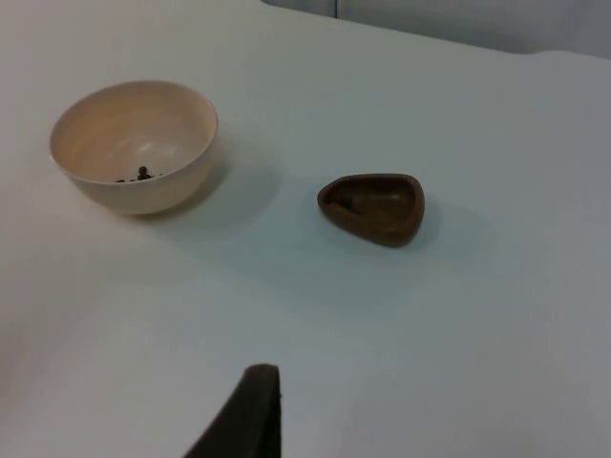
What's the camera depth reading for the surface at (75,175), in centimeters? A rough figure will do. Spell it out. -> forty-eight centimetres
What's the camera depth reading for the surface at (16,331), in centimeters? A rough figure will do. Spell it out. -> forty-six centimetres
What's the camera depth reading for the surface at (153,215), in centimeters? A rough figure will do. Spell it out. -> fifty-four centimetres
What's the camera depth reading for the surface at (337,252), in centimeters? A rough figure will do. Spell it out. -> fifty centimetres
What's the camera depth reading for the surface at (249,200), in centimeters? A rough figure will do. Spell it out. -> fifty-five centimetres
What's the camera depth reading for the surface at (596,292), in centimeters? A rough figure will do. Spell it out. -> forty-six centimetres
In this picture, how far from the camera is the surface at (595,170), in centimeters? A rough figure will do. Spell it out. -> fifty-six centimetres
